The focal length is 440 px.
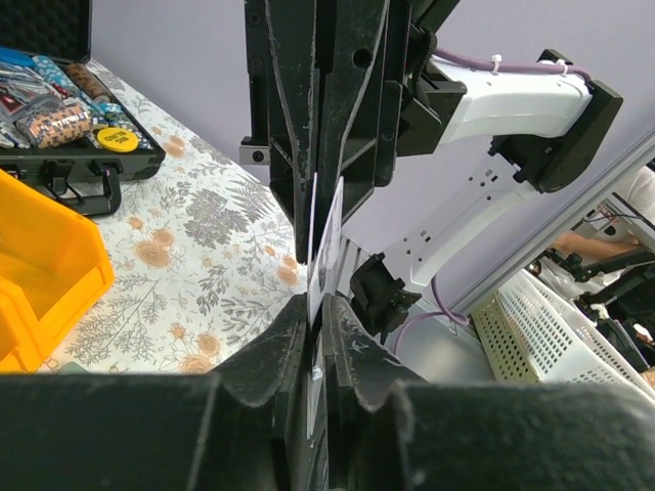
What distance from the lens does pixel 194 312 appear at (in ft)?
1.735

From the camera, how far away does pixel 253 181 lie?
2.854ft

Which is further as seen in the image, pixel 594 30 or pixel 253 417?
pixel 594 30

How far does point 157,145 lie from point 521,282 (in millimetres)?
771

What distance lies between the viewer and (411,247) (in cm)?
56.4

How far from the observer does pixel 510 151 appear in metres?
0.499

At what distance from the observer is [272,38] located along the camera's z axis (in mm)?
173

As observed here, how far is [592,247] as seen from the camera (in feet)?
4.325

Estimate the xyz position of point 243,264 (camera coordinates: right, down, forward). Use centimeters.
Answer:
(-12.6, 2.8, 65.6)

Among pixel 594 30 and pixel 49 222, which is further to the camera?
pixel 594 30

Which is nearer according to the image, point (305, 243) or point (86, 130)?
point (305, 243)

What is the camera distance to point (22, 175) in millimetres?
464

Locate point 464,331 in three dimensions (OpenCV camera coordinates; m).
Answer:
(0.299, 0.189, 0.963)

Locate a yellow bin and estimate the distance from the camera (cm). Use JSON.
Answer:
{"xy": [0, 257], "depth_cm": 42.1}

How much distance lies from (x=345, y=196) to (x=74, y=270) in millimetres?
354

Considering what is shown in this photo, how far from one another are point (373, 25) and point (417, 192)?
72.0 cm

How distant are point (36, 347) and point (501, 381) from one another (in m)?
0.806

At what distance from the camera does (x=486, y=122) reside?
37.5 cm
